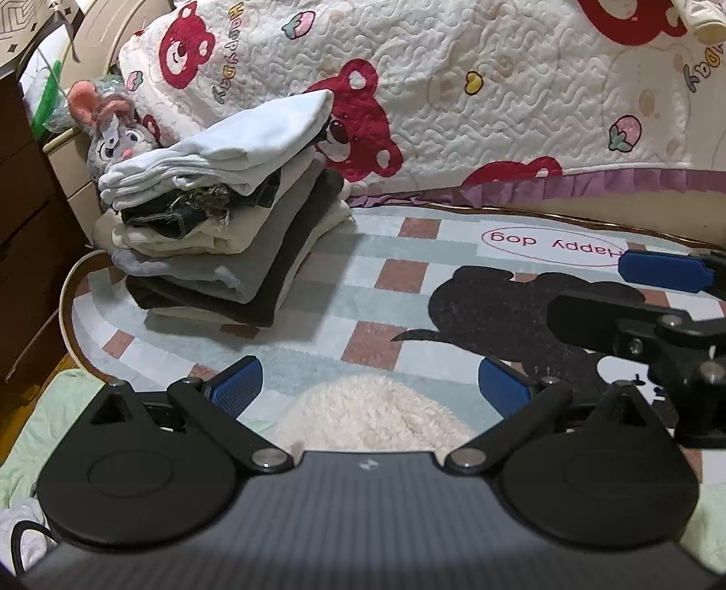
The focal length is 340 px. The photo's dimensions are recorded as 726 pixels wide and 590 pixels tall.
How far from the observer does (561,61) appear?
15.67 inches

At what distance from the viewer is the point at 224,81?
0.636 m

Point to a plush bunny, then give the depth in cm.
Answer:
[113,132], 59.4 cm

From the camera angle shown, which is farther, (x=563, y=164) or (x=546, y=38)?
(x=563, y=164)

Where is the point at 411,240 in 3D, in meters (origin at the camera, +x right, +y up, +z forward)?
(0.078, 0.071, 0.584)

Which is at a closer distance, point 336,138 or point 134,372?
point 134,372

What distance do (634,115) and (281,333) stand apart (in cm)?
68.3

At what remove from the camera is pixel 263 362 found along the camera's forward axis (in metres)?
0.430

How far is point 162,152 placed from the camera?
330 millimetres

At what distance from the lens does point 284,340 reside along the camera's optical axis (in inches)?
17.97

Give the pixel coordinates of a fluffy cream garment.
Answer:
(371, 413)

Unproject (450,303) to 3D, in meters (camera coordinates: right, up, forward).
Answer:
(0.116, -0.031, 0.462)

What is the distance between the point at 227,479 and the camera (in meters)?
0.052

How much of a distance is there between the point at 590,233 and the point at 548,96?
260 mm

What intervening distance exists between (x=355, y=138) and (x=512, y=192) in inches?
12.57

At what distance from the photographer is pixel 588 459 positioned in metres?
0.052

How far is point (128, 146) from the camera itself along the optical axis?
62.9cm

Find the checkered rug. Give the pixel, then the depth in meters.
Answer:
[290,363], 0.425 meters

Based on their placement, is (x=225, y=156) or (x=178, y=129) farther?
(x=178, y=129)

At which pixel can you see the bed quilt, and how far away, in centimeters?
[498, 91], 47.7 centimeters

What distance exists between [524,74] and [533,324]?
15.77 inches
